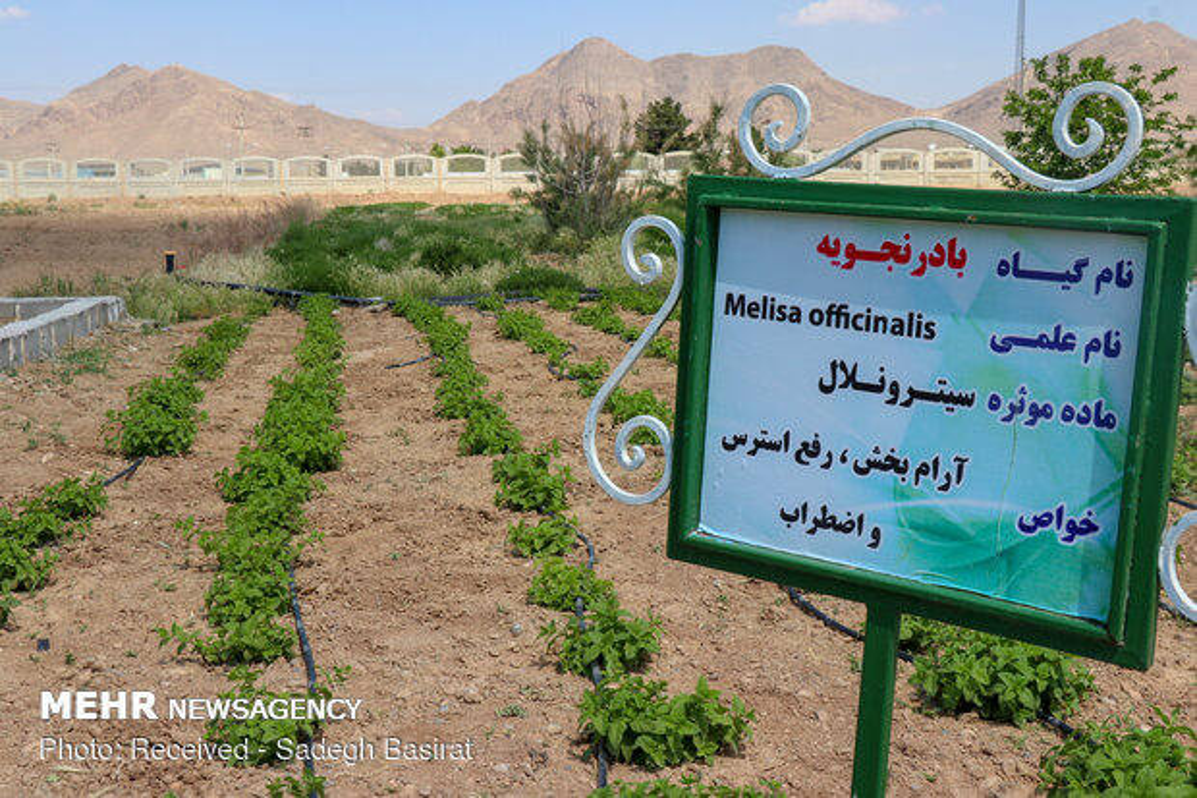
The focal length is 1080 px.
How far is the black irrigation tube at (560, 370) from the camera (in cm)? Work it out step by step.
Edge pixels: (568, 344), (567, 381)
Actual size ≈ 32.2 cm
Size in pixels = √((568 - 567)² + (381 - 344)²) = 37 px
Distance = focal length · actual size / size in pixels = 1080 · 32.2 / 37 = 939.9 cm
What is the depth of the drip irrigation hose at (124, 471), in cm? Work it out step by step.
Edge pixels: (103, 486), (146, 456)
Actual size ≈ 32.5 cm
Size in pixels = √((146 - 103)² + (486 - 456)²) = 52 px
Distance = focal length · actual size / size in pixels = 1080 · 32.5 / 52 = 675.0 cm
